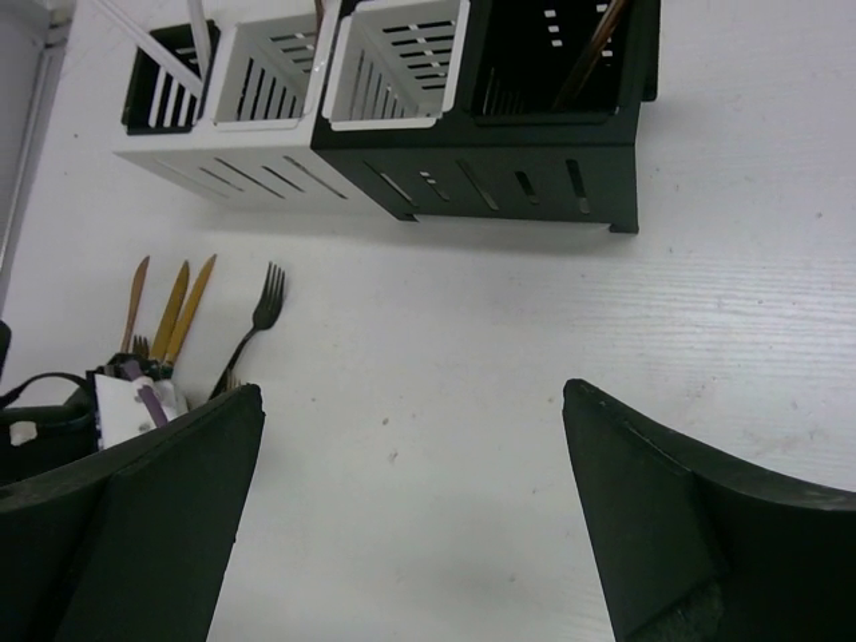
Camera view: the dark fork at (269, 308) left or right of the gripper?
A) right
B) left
B)
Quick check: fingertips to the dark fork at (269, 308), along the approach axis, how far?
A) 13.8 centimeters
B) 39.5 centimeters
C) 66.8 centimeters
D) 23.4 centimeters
D)
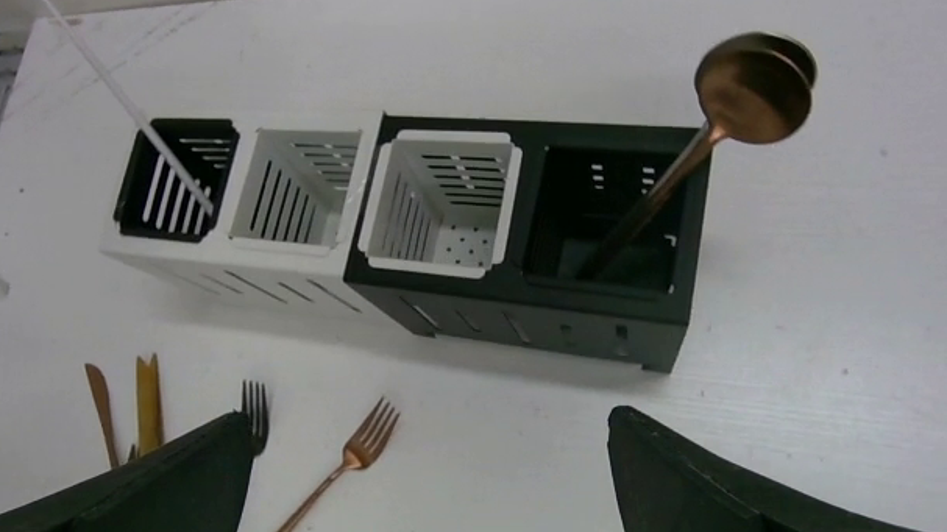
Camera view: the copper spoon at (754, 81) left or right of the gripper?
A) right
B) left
A)
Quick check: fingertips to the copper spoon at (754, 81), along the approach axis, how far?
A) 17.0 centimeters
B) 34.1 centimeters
A)
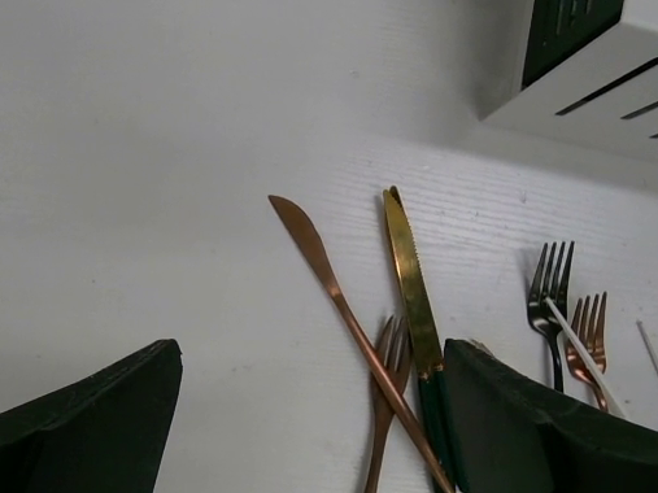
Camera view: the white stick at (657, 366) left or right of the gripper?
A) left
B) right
B)
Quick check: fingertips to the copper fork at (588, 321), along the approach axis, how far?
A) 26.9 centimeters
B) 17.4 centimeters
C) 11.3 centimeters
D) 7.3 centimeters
C)
